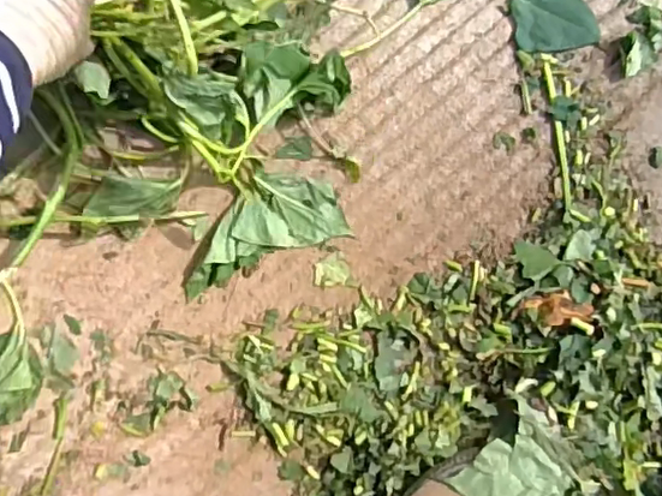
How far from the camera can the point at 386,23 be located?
2.082 feet

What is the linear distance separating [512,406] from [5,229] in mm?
480

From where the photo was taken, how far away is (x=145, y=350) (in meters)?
0.638

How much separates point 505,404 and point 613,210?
20.4 cm

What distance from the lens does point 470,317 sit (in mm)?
625

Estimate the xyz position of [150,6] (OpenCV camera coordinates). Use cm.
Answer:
(-12.4, -17.1, 47.9)

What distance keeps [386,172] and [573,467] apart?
1.012ft

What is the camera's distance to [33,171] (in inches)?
24.89

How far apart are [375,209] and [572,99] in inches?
8.45

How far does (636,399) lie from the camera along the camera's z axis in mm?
596

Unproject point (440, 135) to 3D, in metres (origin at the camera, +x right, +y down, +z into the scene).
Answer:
(0.106, -0.109, 0.635)

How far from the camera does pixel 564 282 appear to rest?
1.994 feet

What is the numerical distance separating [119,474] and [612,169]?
528mm

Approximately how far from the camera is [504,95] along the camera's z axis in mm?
633

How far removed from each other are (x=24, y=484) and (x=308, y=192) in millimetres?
356

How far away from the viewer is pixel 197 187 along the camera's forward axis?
2.083 feet

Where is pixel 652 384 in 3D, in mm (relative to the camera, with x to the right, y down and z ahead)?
(287, 119, 595)

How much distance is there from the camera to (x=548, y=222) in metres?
0.624
